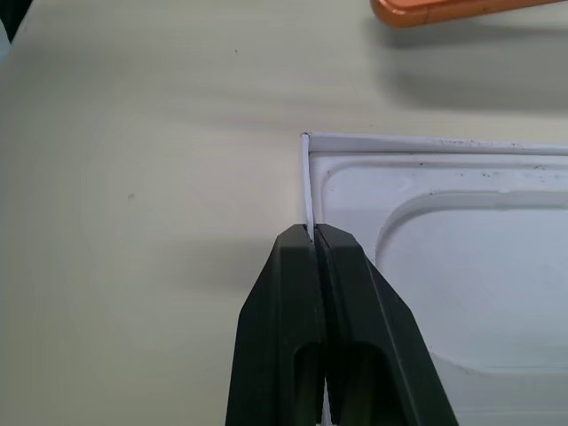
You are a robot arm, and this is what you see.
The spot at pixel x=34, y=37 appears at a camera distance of 17cm.
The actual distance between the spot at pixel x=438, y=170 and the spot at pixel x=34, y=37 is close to 20cm.
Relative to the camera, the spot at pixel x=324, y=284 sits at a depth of 7cm.
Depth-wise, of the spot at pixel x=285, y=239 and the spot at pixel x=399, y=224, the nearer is the spot at pixel x=285, y=239.
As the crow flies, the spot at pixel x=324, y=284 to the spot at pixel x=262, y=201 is 6cm.
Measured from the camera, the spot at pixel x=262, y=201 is 12cm away.
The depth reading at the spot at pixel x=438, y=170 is 12cm.
